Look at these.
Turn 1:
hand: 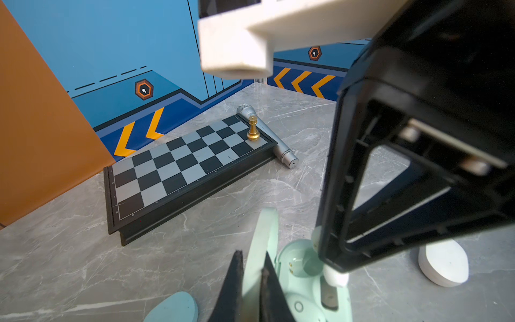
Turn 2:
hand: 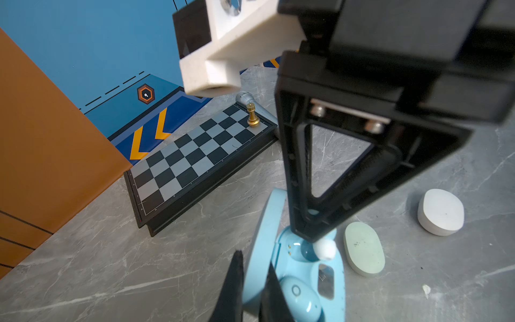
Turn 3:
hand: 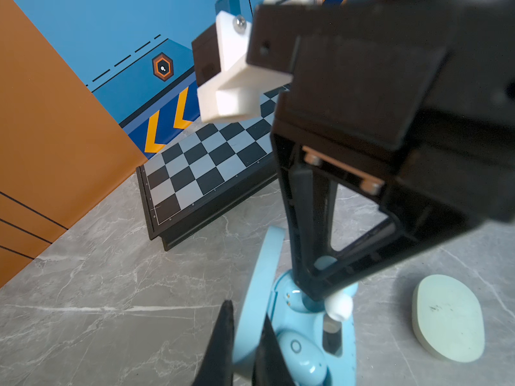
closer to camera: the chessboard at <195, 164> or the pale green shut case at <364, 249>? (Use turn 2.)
The pale green shut case

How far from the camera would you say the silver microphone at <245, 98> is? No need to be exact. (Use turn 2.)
0.49 meters

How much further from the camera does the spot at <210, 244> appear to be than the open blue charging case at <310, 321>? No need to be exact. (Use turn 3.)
0.19 meters

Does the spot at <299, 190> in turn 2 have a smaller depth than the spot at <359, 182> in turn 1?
No

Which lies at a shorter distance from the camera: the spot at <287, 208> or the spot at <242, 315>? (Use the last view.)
The spot at <242, 315>

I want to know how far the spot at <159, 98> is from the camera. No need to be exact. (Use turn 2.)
0.50 meters

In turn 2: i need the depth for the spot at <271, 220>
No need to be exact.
0.08 meters

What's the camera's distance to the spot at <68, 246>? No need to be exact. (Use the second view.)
0.35 meters

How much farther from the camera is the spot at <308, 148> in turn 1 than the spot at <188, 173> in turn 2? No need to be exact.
0.07 meters

